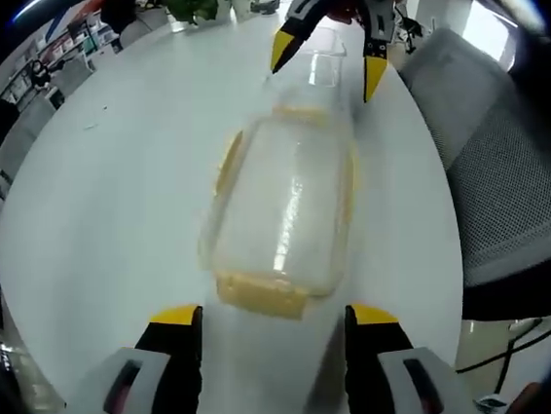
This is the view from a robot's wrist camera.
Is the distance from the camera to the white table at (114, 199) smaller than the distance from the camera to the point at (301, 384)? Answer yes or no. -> No
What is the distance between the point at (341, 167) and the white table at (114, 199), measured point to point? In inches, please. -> 9.8
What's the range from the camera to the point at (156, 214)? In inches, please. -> 6.8
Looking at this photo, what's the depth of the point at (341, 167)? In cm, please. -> 18.7
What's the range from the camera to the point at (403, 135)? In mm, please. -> 211
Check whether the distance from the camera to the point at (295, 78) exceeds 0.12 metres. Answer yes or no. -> Yes
